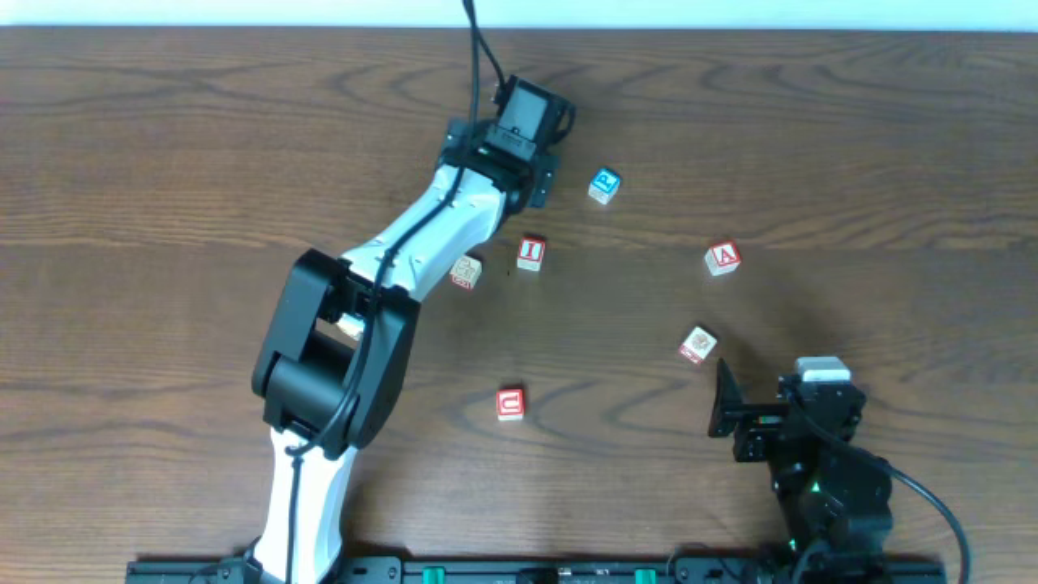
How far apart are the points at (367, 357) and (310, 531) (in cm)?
20.2
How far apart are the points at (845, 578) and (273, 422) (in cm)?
47.8
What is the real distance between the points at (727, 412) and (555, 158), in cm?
35.6
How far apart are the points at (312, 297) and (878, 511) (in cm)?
45.4
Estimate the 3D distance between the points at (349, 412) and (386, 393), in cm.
3.0
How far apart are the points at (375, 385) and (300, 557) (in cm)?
22.7
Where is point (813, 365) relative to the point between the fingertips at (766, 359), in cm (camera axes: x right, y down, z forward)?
4.9, 0.7, -0.3
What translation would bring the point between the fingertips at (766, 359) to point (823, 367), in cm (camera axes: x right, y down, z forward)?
4.9, 0.6, -2.6
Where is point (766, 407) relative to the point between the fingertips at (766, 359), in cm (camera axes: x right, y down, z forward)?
-2.6, 3.9, -7.7
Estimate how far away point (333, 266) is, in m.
0.519
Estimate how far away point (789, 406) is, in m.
0.705
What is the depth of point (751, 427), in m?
0.693
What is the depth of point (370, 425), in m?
0.535
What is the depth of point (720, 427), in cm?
72.8
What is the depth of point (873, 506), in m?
0.572
